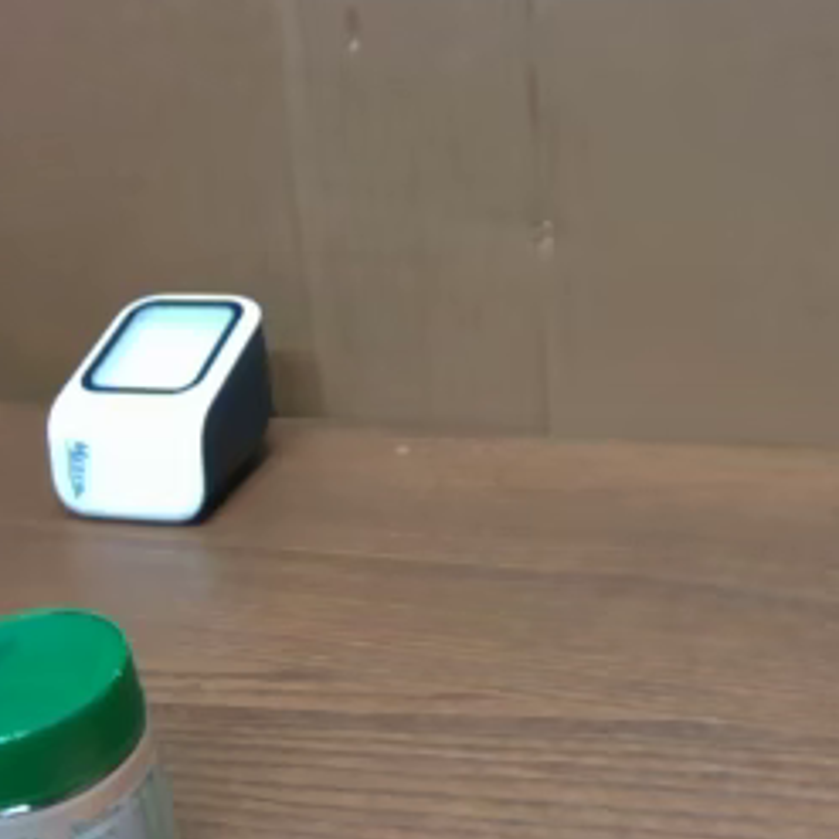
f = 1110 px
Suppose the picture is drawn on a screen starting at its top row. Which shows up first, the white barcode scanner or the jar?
the white barcode scanner
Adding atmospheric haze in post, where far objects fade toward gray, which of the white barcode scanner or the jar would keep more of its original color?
the jar
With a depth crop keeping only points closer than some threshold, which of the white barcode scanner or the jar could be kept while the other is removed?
the jar
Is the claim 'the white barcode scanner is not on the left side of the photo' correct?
no
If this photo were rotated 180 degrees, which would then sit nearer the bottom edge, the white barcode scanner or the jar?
the white barcode scanner
